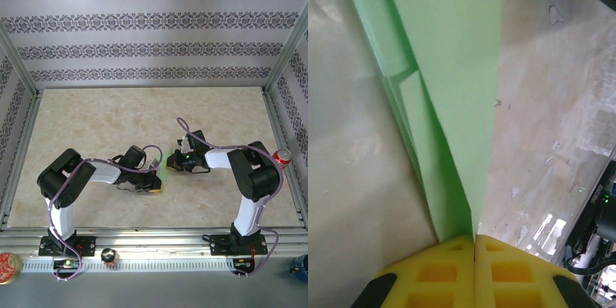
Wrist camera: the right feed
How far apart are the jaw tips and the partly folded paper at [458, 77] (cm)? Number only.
6.2
